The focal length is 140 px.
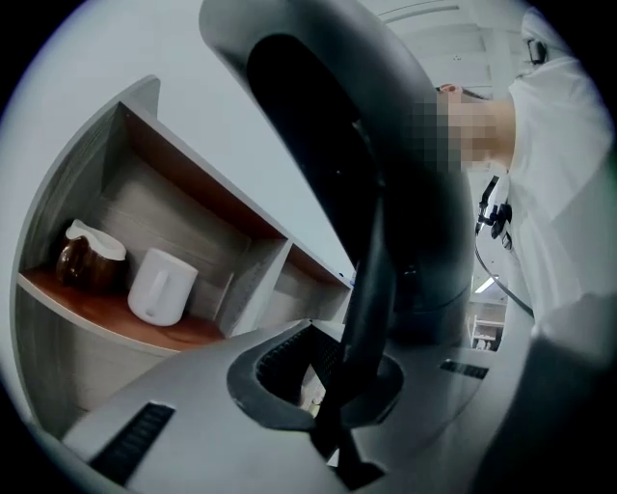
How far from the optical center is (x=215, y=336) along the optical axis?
19.9 centimetres

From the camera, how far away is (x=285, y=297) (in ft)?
1.47

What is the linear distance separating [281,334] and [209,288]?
0.27m

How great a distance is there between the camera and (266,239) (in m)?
0.28

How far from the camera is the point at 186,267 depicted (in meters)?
0.18

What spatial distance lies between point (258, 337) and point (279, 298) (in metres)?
0.37

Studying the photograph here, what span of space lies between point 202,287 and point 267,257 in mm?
165

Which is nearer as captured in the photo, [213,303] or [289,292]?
[213,303]

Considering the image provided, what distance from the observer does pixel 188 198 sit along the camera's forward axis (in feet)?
0.76

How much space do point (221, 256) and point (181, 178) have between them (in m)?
0.17

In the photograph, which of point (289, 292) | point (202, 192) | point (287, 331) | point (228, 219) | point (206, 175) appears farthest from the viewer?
point (289, 292)

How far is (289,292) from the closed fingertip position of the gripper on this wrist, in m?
0.37

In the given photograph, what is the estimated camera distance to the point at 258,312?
0.21m

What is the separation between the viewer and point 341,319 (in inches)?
16.92

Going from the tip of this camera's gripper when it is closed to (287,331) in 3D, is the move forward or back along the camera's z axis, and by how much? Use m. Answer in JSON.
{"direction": "back", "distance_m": 0.021}

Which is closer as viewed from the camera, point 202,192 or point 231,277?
point 202,192

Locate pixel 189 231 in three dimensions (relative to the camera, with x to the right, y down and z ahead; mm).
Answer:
(-236, -32, 241)

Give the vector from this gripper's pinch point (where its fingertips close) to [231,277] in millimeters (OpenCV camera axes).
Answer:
(-175, 13, 182)

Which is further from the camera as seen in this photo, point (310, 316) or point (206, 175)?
point (310, 316)

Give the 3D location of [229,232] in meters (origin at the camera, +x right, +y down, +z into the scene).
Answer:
(-0.176, -0.034, 0.302)

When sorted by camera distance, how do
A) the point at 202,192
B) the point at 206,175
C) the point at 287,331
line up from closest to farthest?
the point at 287,331
the point at 206,175
the point at 202,192

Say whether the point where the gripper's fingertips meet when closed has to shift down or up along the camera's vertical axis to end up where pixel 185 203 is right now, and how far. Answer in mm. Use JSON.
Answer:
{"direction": "up", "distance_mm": 140}

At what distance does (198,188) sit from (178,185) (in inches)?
2.52

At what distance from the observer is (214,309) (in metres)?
0.27

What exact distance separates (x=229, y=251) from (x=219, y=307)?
0.13 m

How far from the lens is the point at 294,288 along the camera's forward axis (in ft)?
1.56

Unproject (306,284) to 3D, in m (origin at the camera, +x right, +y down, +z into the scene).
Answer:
(-0.009, 0.134, 0.517)
